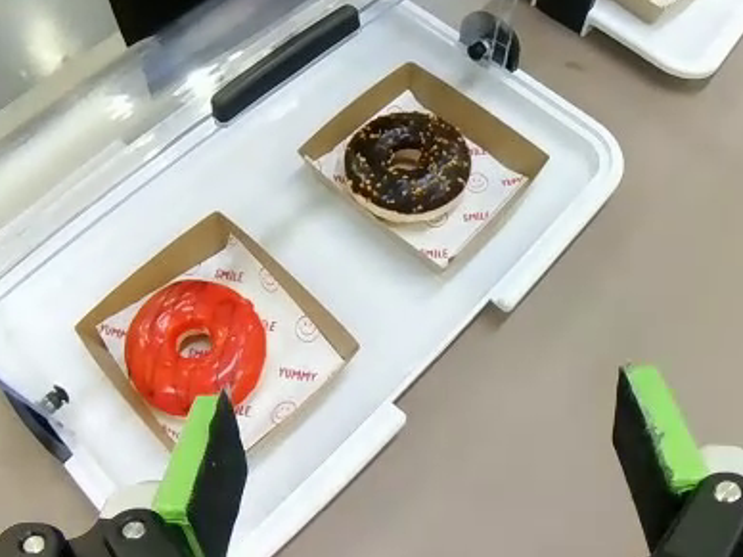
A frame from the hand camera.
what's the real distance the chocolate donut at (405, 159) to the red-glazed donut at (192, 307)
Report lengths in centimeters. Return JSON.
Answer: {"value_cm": 18.5}
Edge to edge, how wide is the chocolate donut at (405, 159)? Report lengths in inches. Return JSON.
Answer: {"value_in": 3.5}
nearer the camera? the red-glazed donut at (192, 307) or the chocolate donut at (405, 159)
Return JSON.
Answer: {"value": "red-glazed donut"}
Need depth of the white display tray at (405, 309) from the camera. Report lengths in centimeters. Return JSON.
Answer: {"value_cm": 46.9}
